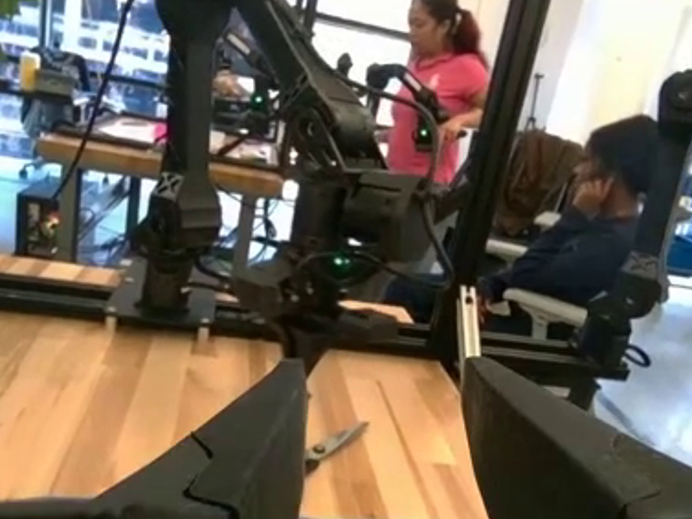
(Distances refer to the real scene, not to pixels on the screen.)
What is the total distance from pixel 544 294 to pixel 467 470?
47.68 inches

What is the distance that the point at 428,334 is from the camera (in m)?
0.81

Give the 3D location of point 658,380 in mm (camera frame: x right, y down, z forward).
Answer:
(1631, 636, 3118)

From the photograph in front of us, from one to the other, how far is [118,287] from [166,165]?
185mm

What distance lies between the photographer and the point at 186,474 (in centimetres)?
6.2

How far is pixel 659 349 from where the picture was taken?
142.40 inches

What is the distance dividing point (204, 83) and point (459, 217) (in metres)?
0.34

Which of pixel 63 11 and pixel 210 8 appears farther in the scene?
pixel 63 11

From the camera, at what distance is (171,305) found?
718mm

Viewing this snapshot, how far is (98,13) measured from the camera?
11.669 ft

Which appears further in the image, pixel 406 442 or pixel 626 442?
pixel 406 442

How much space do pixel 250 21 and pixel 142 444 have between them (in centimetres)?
40.9

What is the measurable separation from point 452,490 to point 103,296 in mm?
484

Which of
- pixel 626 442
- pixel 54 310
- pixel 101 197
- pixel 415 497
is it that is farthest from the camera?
pixel 101 197

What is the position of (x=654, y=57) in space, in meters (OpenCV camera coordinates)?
(2.017, -1.321, 3.978)

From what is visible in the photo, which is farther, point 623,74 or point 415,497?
point 623,74

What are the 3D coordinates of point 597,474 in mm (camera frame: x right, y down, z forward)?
(27, 23, 64)

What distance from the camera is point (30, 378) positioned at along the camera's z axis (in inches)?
21.89

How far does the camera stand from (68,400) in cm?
53.6

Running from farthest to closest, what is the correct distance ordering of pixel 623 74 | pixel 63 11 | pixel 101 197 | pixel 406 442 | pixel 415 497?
pixel 623 74 → pixel 63 11 → pixel 101 197 → pixel 406 442 → pixel 415 497

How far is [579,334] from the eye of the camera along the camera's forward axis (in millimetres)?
863

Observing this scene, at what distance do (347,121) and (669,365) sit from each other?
3.44 meters

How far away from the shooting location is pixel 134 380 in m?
0.59
